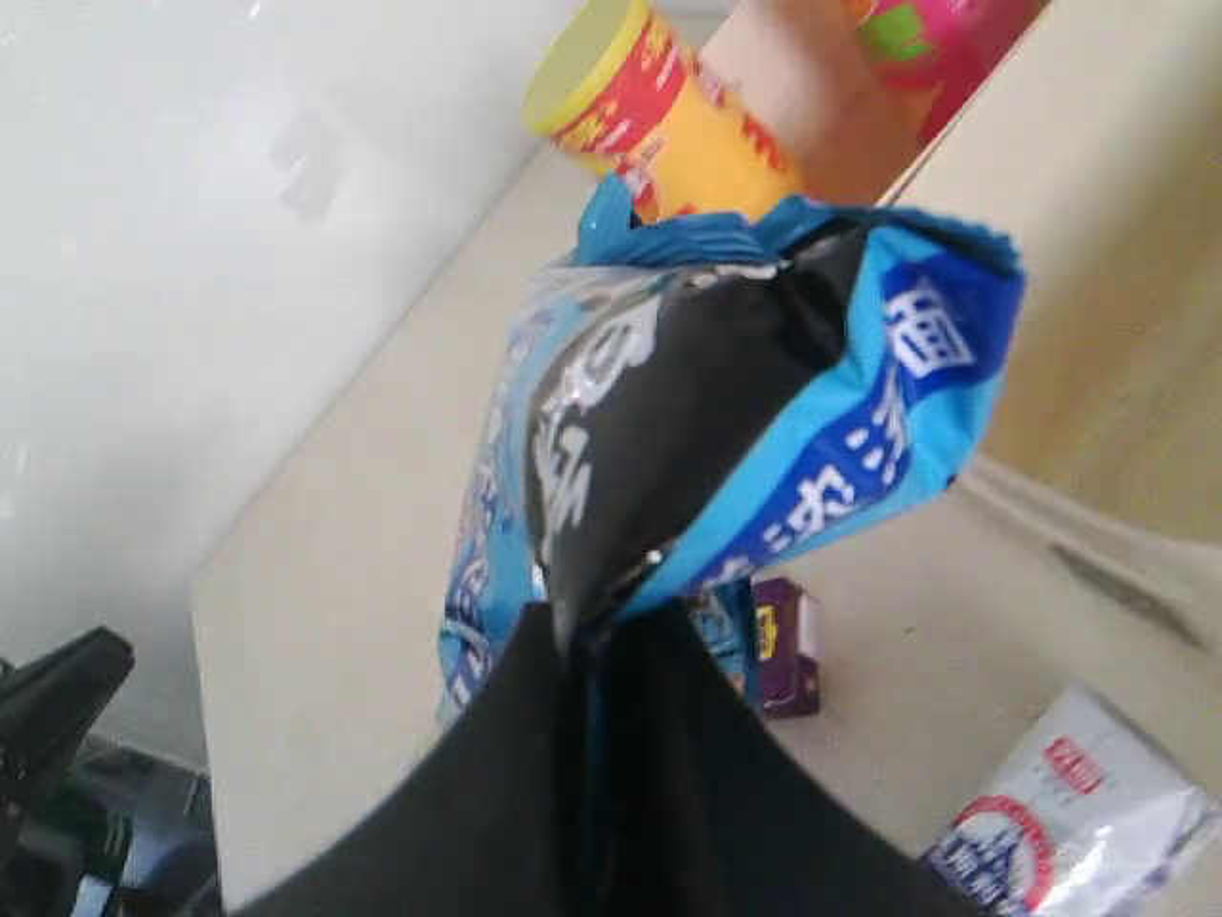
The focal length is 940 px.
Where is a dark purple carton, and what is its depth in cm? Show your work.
Pixel: (787, 612)
Edges: (784, 579), (792, 714)
Span in the image = sqrt((792 - 784)^2 + (714 - 579)^2) = 135 px
Real span: about 5.6 cm
Depth = focal length * real span / span in the image = 940 * 5.6 / 135 = 39.0 cm
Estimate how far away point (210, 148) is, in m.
0.781
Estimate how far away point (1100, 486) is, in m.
0.362
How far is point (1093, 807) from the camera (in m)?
0.274
